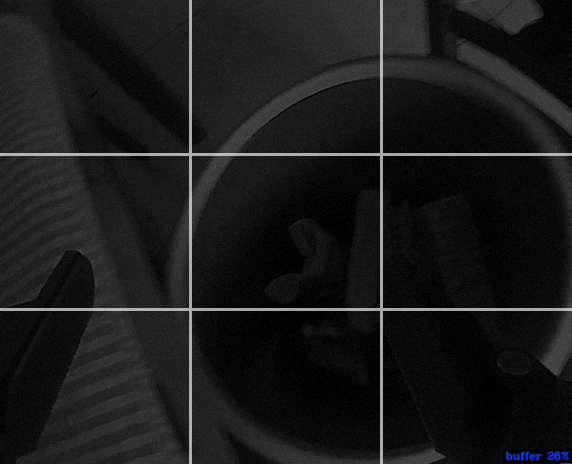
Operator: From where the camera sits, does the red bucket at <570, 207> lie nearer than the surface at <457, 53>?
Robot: Yes.
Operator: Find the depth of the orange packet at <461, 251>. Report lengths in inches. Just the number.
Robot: 15.4
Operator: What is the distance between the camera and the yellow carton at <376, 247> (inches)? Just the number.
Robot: 14.5
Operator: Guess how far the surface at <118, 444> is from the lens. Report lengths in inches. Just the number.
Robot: 7.8
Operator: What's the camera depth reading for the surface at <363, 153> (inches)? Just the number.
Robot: 15.0
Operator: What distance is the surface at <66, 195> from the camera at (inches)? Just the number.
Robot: 10.2
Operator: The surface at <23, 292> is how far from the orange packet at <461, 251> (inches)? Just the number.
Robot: 12.6
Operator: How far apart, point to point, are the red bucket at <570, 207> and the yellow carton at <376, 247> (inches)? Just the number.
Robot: 6.2
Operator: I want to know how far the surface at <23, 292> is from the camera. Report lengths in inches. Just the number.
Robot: 9.4
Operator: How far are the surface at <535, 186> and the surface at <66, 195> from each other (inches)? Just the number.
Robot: 10.7
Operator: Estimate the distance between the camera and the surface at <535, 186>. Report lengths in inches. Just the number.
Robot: 10.8
